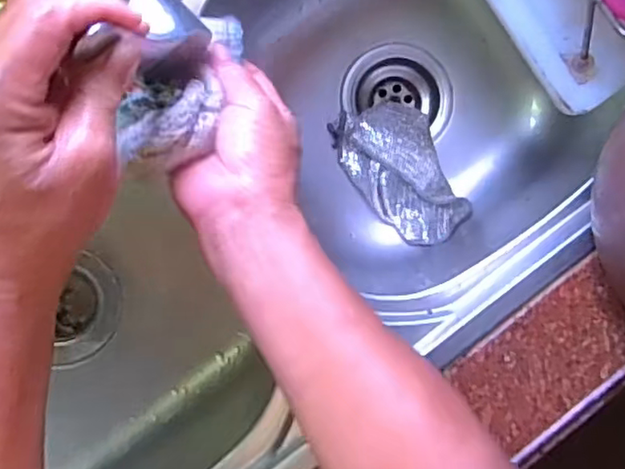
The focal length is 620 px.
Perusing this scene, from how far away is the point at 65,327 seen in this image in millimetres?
645

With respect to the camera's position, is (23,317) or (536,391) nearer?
(23,317)

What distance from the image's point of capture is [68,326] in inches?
25.43

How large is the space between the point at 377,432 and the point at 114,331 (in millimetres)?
372

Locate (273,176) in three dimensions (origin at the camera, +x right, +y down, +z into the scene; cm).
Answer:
(-1.9, -3.2, 33.2)

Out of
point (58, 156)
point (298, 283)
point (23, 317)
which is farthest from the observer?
point (298, 283)

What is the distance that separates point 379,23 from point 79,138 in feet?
1.31

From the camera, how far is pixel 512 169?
0.56m

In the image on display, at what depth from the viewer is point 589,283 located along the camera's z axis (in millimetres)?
421

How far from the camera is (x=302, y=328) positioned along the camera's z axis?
1.065 feet

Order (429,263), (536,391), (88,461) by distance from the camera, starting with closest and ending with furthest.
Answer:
1. (536,391)
2. (429,263)
3. (88,461)

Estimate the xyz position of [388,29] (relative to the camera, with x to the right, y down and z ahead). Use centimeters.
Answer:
(7.6, -20.1, 58.4)

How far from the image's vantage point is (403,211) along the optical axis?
0.57m

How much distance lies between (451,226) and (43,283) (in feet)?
1.22

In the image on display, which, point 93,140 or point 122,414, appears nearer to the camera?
point 93,140

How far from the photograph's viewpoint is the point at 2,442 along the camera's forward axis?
0.29m

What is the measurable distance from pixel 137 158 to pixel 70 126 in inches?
2.93

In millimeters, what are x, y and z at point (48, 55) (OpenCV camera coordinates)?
(-98, -68, 243)

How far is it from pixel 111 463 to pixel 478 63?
1.641 feet

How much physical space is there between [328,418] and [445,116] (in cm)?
35.6

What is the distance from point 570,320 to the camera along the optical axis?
422mm

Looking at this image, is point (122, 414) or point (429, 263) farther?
point (122, 414)

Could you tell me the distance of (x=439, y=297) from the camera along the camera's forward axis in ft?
1.42
